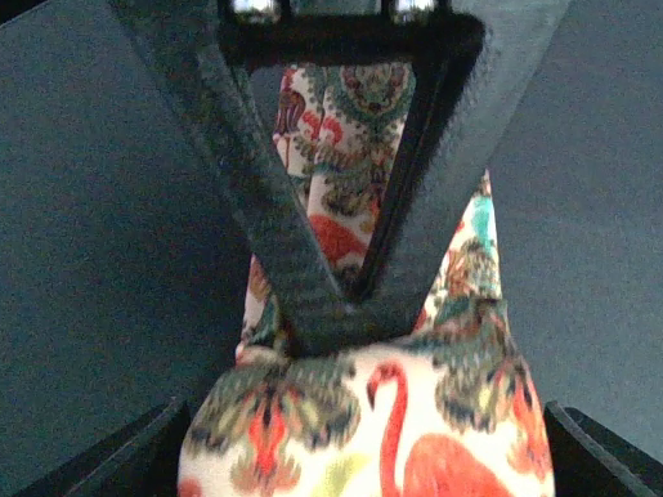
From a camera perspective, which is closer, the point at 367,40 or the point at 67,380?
the point at 367,40

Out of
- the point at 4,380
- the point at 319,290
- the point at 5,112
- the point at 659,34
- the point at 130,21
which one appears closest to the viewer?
the point at 130,21

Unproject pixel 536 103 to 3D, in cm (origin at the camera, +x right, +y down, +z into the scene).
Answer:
(6.5, -4.6, 15.8)

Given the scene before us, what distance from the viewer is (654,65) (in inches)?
6.62

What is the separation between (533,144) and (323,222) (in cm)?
8.3

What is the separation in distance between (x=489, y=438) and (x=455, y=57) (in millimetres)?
56

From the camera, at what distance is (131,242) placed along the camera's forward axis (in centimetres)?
13.0

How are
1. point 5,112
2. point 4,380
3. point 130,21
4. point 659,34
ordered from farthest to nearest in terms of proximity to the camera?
1. point 659,34
2. point 5,112
3. point 4,380
4. point 130,21

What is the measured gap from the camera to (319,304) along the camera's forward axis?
84mm

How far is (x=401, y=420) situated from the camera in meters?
0.07

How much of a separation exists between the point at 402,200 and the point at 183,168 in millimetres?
82

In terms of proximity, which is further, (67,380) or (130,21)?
(67,380)

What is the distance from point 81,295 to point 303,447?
0.08m

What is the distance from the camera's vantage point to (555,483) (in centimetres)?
6.8

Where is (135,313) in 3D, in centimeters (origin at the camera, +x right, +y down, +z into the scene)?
(-4.5, 1.5, 12.0)

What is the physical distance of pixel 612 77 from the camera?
0.540 ft

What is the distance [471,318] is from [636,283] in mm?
65

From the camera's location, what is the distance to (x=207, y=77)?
67 millimetres

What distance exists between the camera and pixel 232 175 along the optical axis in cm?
7.4

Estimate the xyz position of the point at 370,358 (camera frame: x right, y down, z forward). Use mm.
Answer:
(6, 17, 79)

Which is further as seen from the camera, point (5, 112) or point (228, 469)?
point (5, 112)

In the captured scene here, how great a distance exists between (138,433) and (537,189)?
0.12 meters

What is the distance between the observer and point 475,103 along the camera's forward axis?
72 millimetres
